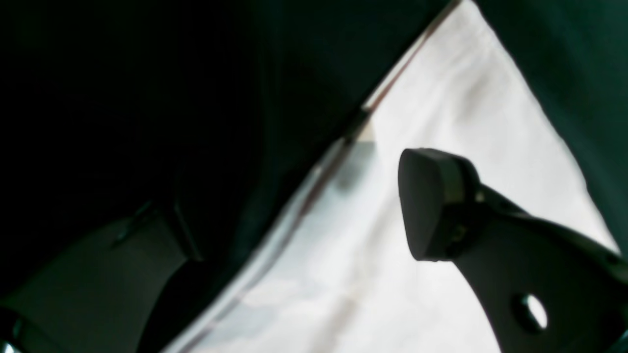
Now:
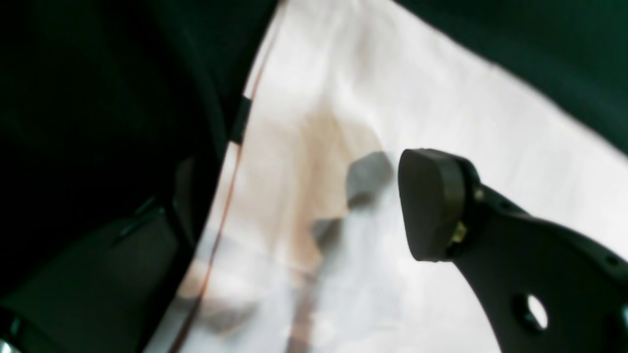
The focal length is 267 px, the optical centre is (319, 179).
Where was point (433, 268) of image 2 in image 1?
[456, 298]
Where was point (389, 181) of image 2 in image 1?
hidden
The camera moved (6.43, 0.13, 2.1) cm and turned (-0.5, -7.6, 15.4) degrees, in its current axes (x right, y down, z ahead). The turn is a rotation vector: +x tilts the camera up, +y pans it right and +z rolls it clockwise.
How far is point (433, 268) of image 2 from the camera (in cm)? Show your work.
In image 1: (456, 298)
Lens distortion: small
Without the rotation = (456, 298) rotated by (0.5, 7.6, -15.4) degrees = (533, 257)
Disparity in x = 533 - 433 = 100 px
Pixels from centre = 533 - 319 = 214 px
Depth = (focal length * move right - pixels from centre * move ahead) / disparity = (267 * 6.43 - 214 * 2.1) / 100 = (1716.81 - 449.4) / 100 = 1267.41 / 100 = 12.7 cm
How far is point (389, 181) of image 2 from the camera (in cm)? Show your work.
In image 1: hidden, so can't triangulate
Depth by eye ~ 11.9 cm
